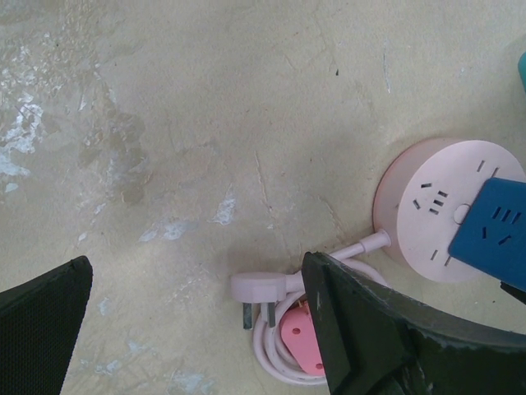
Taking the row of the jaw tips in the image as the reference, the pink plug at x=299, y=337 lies below it.
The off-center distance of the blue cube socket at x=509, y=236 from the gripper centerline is 177 millimetres to the right.
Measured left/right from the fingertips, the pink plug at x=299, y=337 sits 64 millimetres to the right.
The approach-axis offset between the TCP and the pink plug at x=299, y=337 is 14 millimetres.
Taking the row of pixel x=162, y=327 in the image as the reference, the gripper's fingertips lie above it.
